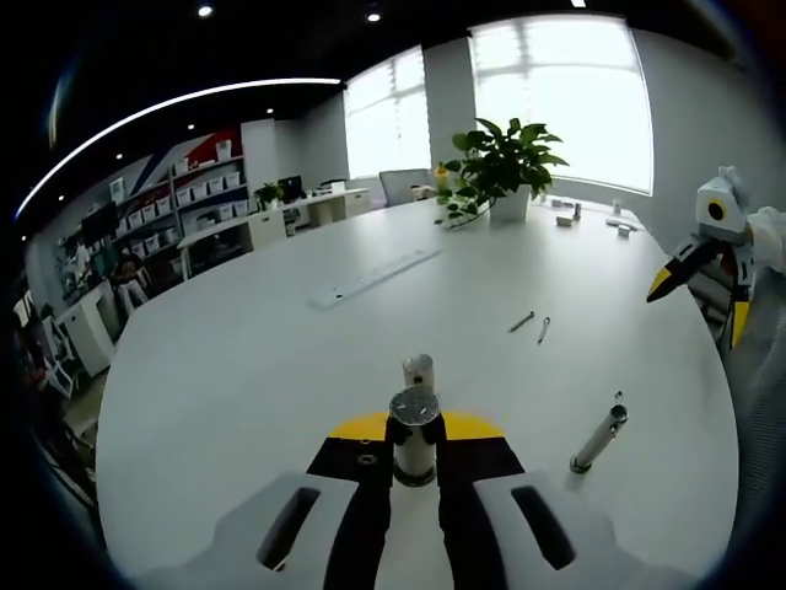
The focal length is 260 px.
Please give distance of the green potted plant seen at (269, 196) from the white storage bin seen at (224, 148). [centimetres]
241.2 cm.
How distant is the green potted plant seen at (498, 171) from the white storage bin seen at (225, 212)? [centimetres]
480.7 cm.
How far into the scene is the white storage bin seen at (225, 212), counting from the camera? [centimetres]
363.0 cm.
